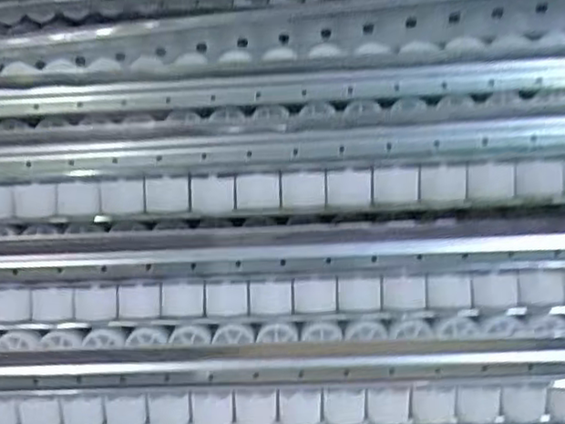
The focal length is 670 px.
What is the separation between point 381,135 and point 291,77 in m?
0.087

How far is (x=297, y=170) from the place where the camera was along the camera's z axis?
0.531 metres

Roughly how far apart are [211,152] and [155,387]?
0.645 ft

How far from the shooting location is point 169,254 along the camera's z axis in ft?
1.757

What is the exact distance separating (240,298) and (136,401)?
12.1 centimetres

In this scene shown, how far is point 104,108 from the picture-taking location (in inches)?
21.56

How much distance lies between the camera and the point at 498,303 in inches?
21.55

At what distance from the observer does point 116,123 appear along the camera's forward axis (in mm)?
544

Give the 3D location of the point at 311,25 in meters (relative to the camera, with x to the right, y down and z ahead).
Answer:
(0.025, -0.167, 0.609)

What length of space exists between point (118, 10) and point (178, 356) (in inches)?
14.38

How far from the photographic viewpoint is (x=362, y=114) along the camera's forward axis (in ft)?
1.763

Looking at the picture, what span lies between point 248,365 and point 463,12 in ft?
1.174

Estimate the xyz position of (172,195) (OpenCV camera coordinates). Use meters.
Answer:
(-0.088, -0.013, 0.529)

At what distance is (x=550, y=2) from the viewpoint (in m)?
0.606

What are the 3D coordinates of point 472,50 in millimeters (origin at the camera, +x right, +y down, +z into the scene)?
(152, -130, 554)

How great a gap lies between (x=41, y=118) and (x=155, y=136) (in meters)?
0.102

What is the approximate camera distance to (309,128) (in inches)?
21.13

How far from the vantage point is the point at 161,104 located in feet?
1.789
